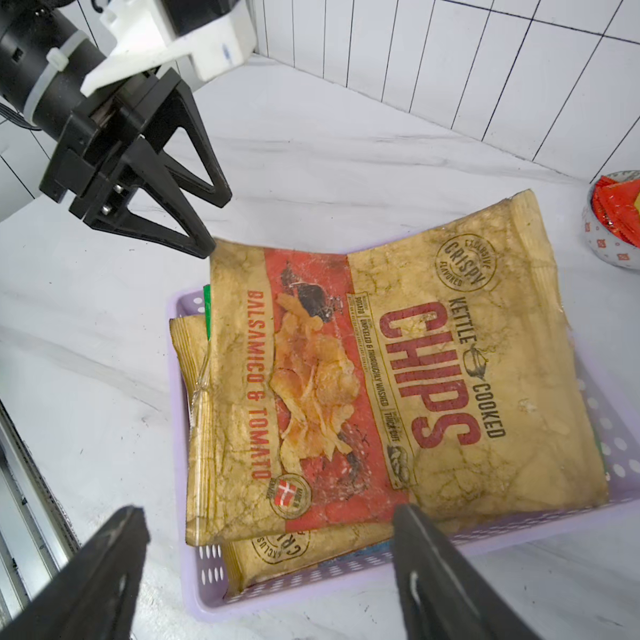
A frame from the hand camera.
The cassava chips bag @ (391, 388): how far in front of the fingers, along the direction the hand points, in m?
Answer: Roughly 0.174 m.
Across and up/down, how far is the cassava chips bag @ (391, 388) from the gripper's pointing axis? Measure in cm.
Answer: The gripper should go 9.7 cm to the right and 8.7 cm down.
